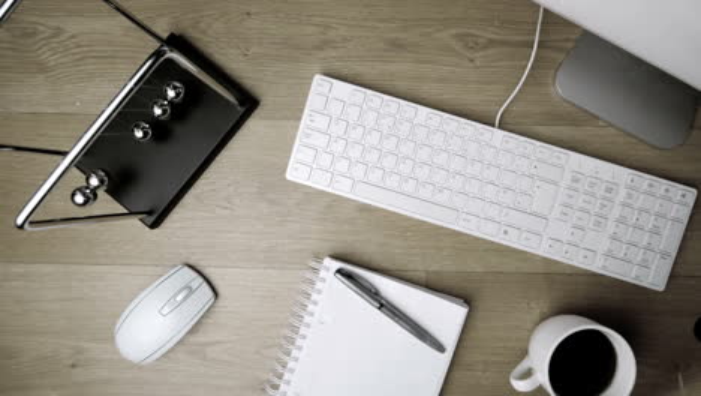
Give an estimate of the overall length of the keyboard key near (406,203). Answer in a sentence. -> The true length of the keyboard key near (406,203), not its pixel size, is 108 mm.
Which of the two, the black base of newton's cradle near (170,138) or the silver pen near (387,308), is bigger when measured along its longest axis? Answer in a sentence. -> Physically, out of the silver pen near (387,308) and the black base of newton's cradle near (170,138), the larger is the black base of newton's cradle.
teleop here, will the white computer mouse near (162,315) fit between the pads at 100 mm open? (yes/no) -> Yes
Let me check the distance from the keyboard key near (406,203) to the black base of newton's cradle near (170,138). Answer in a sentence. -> The keyboard key near (406,203) and the black base of newton's cradle near (170,138) sit about 259 mm from each other.
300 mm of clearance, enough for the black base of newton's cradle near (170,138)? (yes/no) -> Yes
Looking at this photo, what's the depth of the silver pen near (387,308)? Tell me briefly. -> The silver pen near (387,308) sits 825 mm from the camera.
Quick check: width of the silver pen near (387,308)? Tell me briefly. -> The width of the silver pen near (387,308) is 12 mm.
